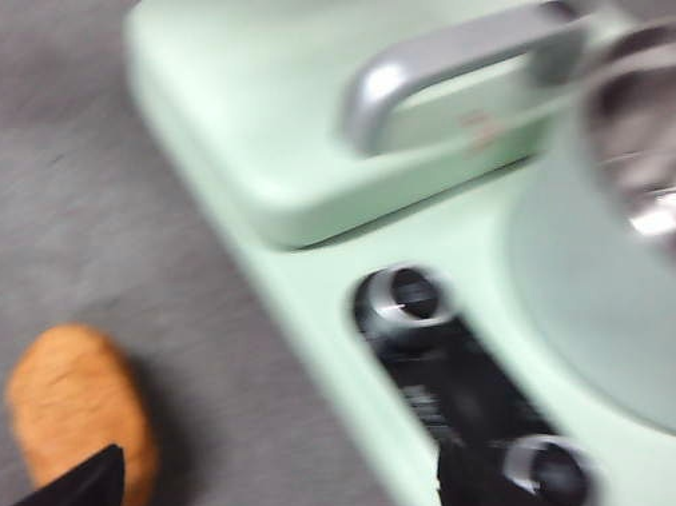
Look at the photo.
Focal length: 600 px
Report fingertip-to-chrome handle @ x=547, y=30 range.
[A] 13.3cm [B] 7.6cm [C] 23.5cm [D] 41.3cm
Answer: [C]
